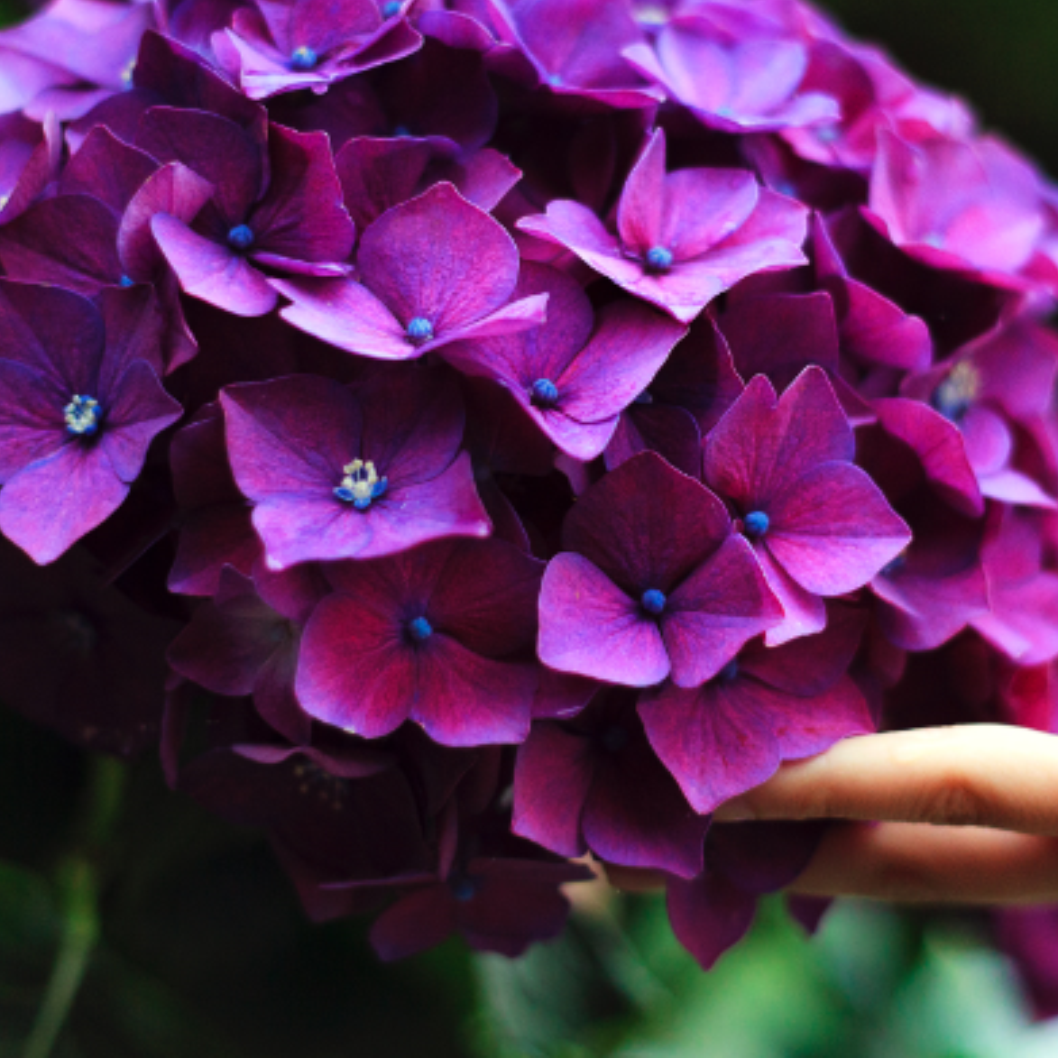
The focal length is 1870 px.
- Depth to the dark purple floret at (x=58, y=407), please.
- 0.266 metres
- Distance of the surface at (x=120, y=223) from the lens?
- 0.265 metres
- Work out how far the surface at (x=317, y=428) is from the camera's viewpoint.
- 0.254 metres
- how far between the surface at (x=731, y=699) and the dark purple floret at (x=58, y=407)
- 0.104 metres
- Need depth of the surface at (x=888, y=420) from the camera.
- 0.285 metres
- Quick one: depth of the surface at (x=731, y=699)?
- 0.264 metres
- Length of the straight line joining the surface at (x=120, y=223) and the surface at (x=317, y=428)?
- 0.043 metres
